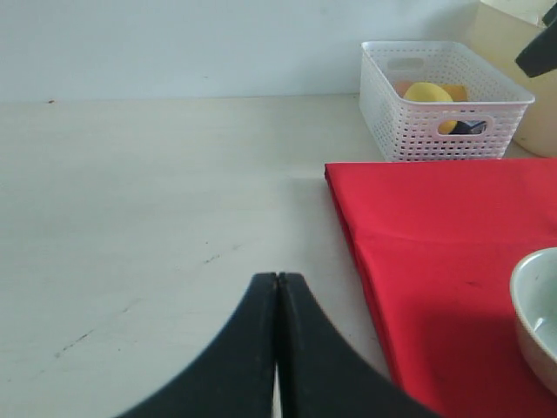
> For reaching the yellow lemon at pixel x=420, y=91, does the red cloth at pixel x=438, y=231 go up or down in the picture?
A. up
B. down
A. up
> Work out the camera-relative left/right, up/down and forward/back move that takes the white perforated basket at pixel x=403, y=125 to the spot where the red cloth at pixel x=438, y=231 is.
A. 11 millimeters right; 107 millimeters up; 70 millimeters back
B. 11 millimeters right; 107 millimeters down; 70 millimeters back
B. 11 millimeters right; 107 millimeters down; 70 millimeters back
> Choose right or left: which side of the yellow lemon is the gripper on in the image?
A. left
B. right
A. left
